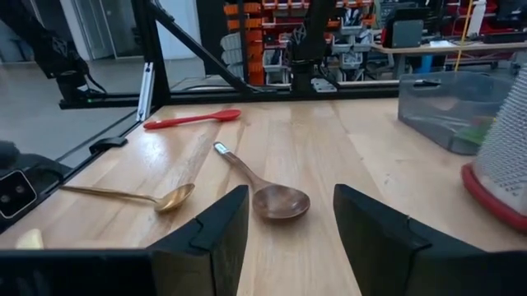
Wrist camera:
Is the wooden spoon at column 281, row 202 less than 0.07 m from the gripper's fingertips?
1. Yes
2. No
2
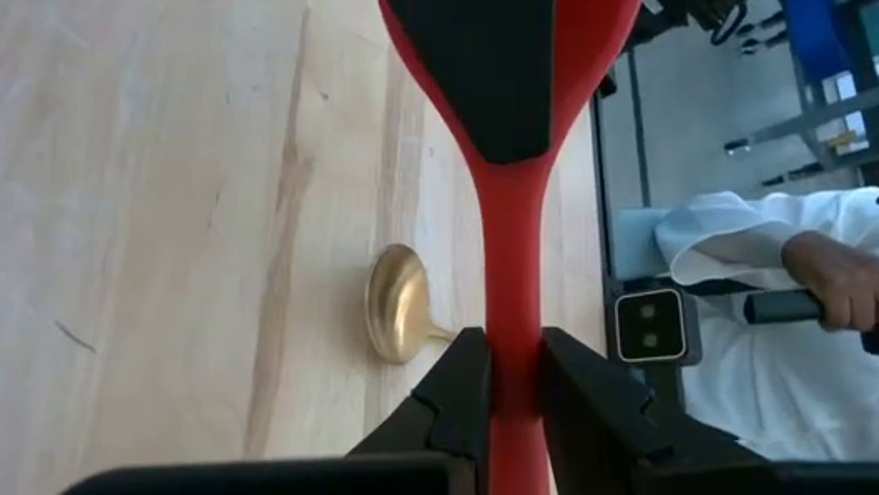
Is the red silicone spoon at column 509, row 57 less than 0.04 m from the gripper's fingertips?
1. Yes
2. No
2
